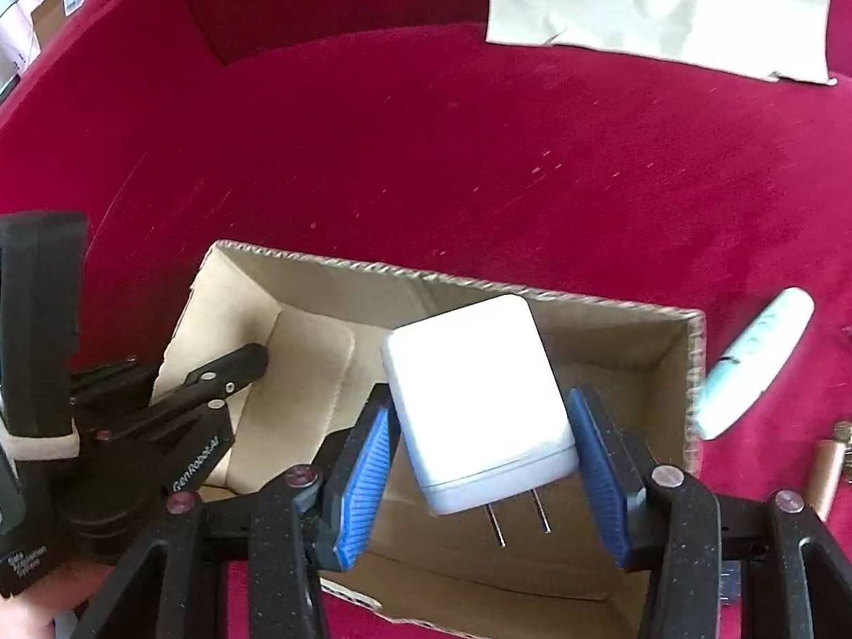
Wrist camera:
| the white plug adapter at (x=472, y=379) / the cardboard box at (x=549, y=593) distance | 12.5 cm |
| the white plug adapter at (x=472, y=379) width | 4.0 cm |
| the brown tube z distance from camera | 13.9 cm |
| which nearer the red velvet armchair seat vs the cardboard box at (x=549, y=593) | the cardboard box |
